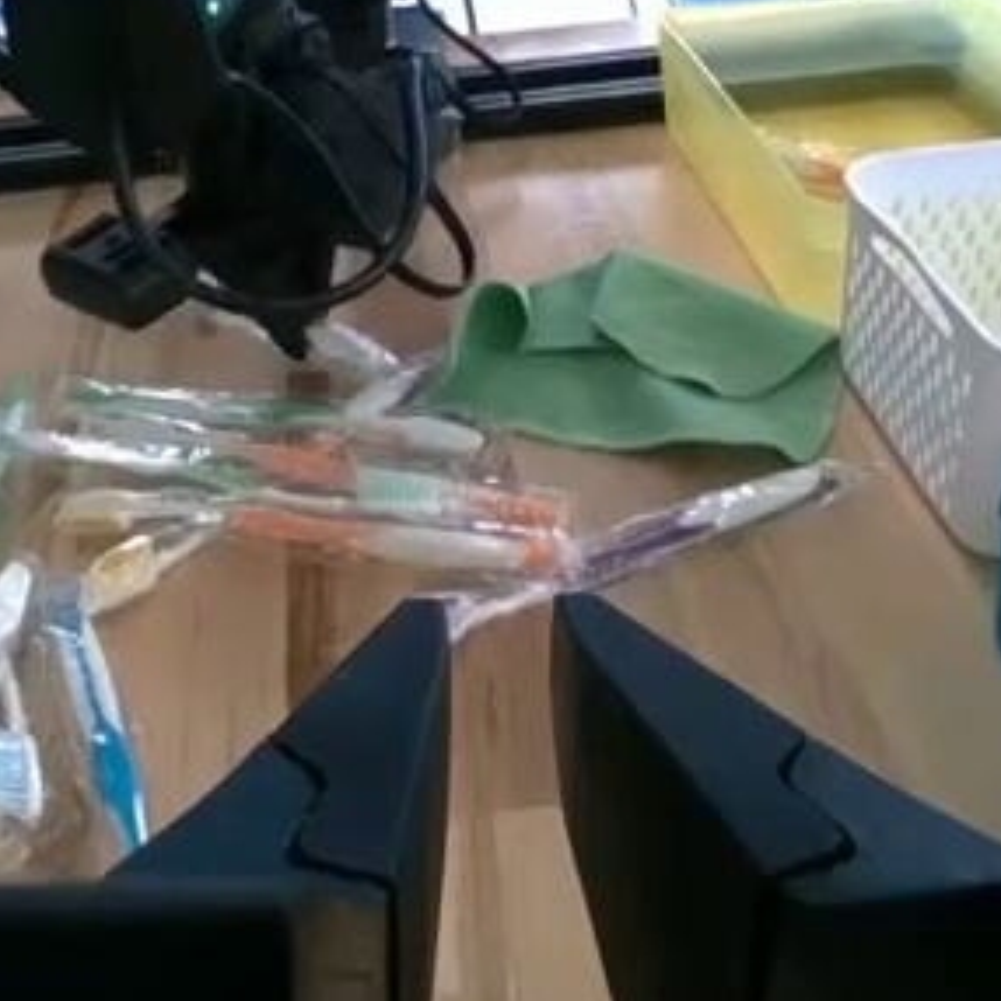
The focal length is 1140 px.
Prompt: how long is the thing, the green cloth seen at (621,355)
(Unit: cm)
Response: It comes to about 15.4 cm.

